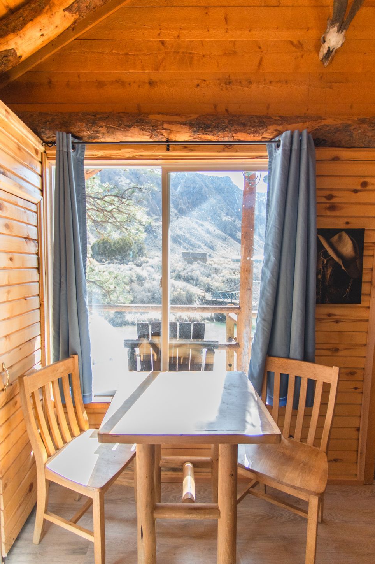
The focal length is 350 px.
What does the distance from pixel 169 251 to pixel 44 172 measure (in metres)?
1.02

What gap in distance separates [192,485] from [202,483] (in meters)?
0.69

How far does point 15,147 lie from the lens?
1.99 m

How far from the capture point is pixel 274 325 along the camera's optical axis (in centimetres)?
236

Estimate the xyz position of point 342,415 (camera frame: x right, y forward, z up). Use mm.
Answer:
(1095, 2537, -952)

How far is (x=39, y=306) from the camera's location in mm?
2364

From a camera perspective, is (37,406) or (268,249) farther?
(268,249)

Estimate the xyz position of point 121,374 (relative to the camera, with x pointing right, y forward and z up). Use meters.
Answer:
(-0.44, 2.29, -0.61)

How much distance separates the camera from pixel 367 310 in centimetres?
251

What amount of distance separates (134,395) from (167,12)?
2395 millimetres

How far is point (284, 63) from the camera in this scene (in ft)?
7.98

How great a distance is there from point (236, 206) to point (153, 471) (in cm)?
181

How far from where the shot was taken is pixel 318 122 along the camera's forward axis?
2.38 m

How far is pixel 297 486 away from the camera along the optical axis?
169cm

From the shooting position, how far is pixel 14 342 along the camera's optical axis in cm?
192

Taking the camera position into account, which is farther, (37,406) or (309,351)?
(309,351)

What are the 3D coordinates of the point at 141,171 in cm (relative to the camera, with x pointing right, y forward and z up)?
(-33, 256, 79)

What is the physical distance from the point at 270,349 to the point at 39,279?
1.62 m

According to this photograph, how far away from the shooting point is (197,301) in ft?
8.66

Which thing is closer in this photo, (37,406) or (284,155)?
(37,406)

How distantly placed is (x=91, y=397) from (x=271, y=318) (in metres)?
1.32
